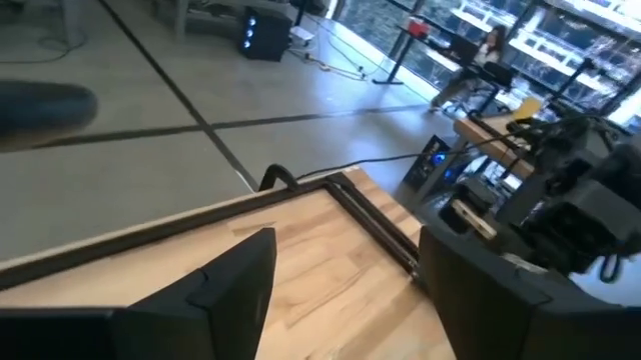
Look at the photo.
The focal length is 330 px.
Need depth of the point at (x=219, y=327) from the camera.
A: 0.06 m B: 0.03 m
A
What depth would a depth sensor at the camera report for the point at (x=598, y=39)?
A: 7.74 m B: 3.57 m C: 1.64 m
B
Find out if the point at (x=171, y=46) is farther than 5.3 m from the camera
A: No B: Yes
A
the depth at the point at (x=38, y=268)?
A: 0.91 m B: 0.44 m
B
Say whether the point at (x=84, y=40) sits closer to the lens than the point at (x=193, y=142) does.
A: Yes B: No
B
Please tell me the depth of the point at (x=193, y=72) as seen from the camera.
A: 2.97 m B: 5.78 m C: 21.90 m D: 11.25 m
A
